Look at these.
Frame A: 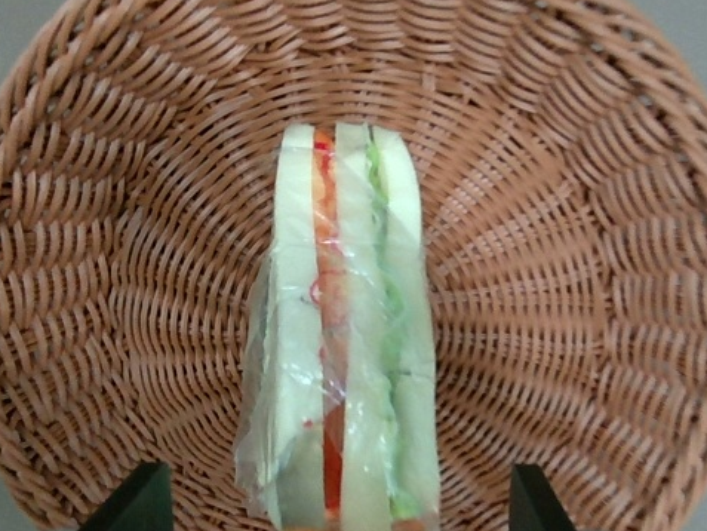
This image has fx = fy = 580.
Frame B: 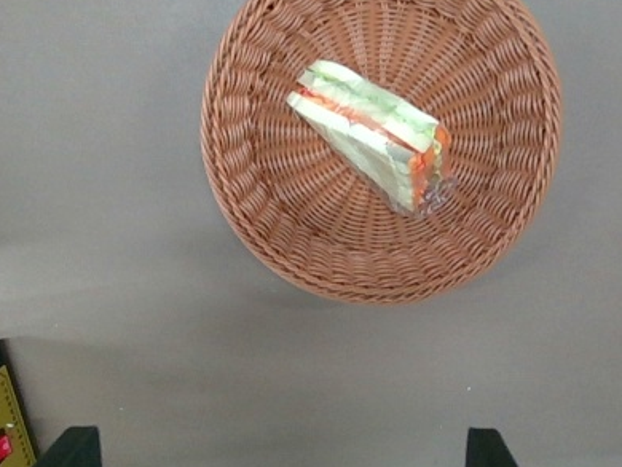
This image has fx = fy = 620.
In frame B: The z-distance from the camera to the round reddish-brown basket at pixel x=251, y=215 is 53 centimetres.
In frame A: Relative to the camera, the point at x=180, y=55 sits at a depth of 22 centimetres.
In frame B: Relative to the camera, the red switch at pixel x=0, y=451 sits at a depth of 57 centimetres.
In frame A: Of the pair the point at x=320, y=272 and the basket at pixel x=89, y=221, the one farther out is the basket at pixel x=89, y=221.
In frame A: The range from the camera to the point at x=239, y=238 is 25 centimetres.
